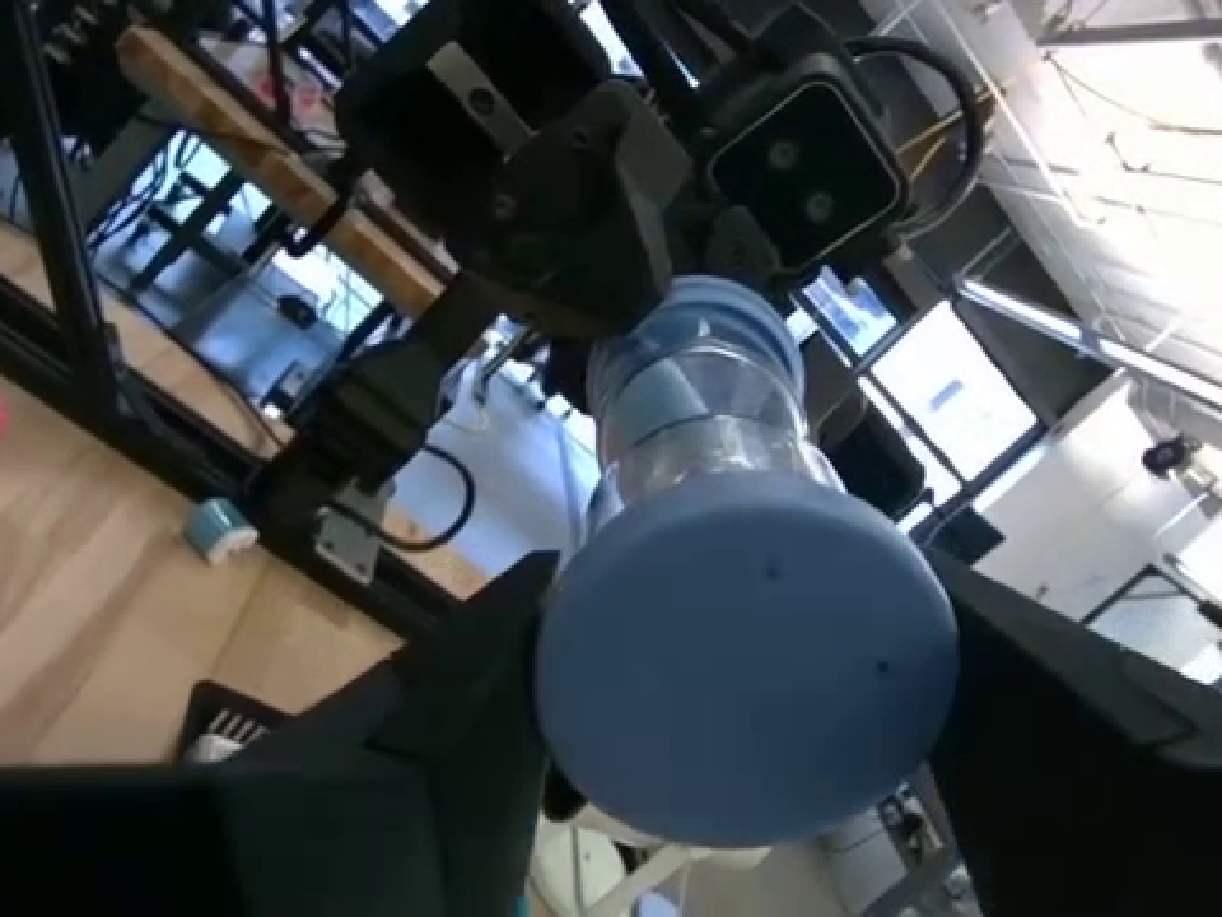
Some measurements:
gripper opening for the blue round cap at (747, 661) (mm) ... 42
